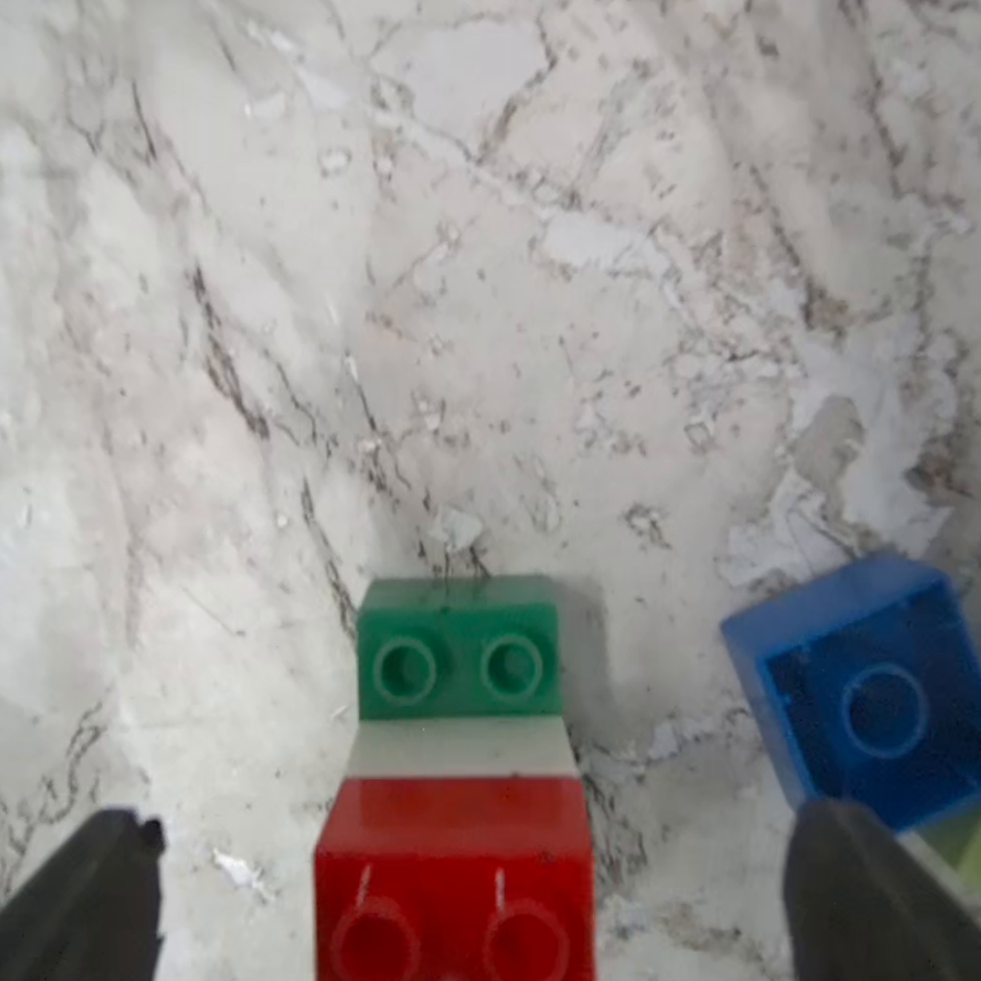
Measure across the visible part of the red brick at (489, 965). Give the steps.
Physical span ~ 3.0 cm
Edges: (317, 969), (593, 964)
Apparent span = sqrt((593 - 317)**2 + (969 - 964)**2) = 276 px
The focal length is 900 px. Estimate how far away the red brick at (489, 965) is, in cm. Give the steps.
Distance = focal length * physical span / apparent span = 900 * 3.0 / 276 = 9.8 cm
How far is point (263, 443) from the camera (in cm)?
16.0
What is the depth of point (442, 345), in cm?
16.0
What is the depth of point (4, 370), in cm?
16.0
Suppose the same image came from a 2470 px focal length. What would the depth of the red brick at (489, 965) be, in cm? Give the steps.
Distance = focal length * physical span / apparent span = 2470 * 3.0 / 276 = 26.8 cm
